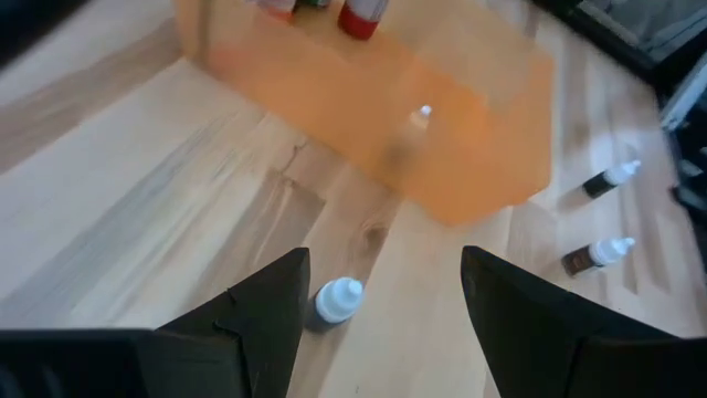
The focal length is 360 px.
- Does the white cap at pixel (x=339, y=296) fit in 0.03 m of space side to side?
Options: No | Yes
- Yes
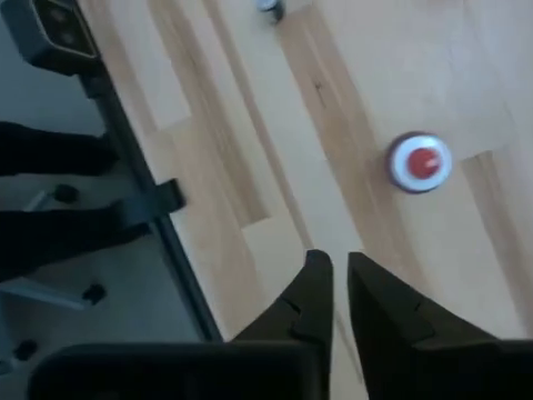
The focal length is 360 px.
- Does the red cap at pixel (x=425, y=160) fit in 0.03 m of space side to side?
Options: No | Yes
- Yes
